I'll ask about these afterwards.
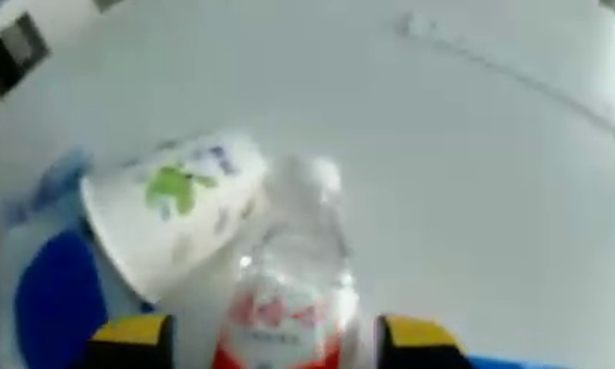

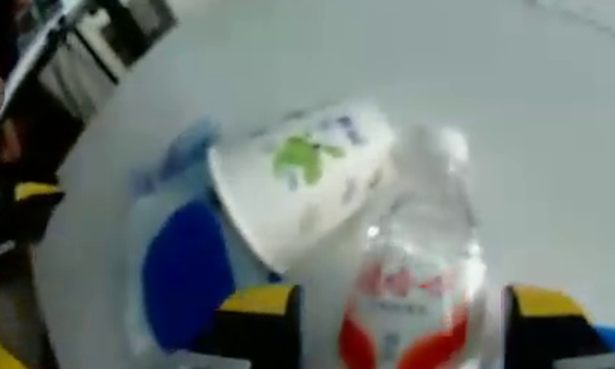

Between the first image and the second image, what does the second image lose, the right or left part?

right

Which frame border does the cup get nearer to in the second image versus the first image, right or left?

right

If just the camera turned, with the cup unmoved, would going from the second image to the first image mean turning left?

no

